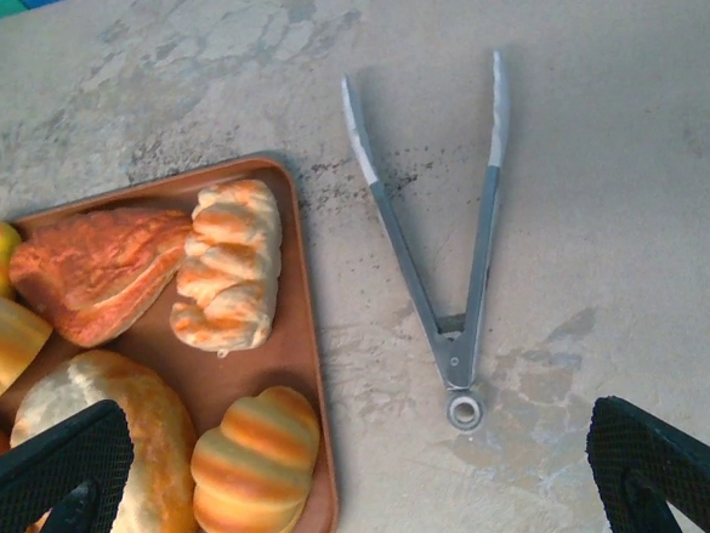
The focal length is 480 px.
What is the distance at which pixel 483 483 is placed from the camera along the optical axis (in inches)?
10.50

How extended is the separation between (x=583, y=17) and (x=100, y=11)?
1.415 ft

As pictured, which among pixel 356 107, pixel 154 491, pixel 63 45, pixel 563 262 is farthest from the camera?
pixel 63 45

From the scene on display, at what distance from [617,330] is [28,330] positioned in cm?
36.1

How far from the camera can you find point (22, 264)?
0.336m

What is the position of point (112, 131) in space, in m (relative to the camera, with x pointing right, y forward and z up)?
(-0.208, 0.401, 0.115)

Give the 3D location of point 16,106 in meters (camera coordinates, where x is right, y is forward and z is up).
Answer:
(-0.316, 0.435, 0.150)

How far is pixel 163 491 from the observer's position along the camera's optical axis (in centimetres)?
25.9

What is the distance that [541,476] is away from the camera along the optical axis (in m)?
0.262

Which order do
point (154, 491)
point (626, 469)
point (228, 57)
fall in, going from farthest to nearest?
point (228, 57), point (154, 491), point (626, 469)

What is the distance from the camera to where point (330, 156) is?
0.350 meters

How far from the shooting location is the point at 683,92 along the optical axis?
31.0cm

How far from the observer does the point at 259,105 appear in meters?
0.377

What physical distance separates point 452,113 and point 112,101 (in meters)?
0.294

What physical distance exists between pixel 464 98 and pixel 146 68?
27.9cm

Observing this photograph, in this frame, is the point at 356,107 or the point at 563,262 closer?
the point at 563,262

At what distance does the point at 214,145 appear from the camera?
37.4cm

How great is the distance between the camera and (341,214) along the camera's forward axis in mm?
334

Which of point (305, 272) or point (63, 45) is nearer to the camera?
point (305, 272)

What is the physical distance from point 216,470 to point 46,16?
0.479 m

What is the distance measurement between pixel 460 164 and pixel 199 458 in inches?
9.63

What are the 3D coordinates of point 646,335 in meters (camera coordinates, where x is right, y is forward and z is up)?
(0.167, 0.272, -0.040)

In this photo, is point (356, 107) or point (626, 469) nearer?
point (626, 469)
